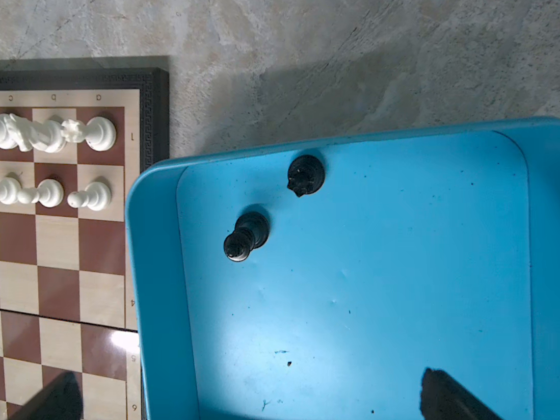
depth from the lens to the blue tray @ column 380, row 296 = 195 mm
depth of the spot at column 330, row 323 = 201 mm
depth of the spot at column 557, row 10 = 167 mm
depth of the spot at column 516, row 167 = 177 mm
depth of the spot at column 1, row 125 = 187 mm
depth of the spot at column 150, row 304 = 164 mm
